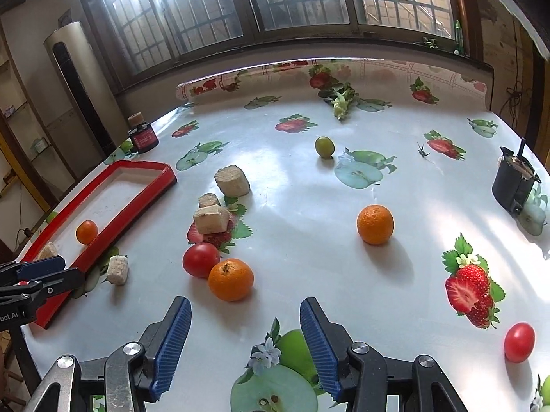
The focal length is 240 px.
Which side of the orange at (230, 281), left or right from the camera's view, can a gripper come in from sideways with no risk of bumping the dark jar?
Right
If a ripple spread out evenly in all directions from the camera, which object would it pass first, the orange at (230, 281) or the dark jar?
The orange
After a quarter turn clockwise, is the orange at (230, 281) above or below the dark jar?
Below
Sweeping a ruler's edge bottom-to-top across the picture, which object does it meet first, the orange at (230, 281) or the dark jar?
The orange
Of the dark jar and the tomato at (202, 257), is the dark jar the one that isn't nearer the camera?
Yes
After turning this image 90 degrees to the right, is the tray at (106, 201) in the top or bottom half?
Top
